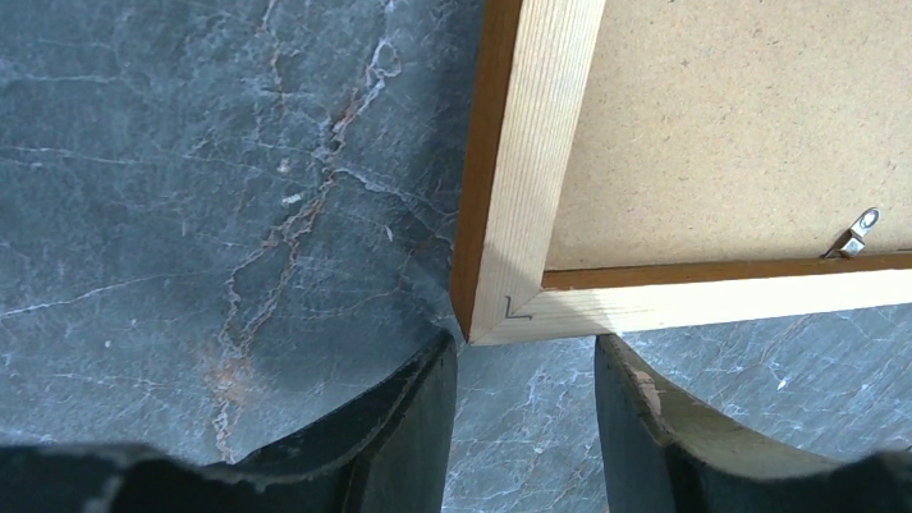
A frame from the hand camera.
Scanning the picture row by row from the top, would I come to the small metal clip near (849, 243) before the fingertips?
yes
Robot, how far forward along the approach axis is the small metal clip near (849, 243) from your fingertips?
about 2.9 centimeters
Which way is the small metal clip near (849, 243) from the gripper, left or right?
right
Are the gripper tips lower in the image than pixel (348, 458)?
no
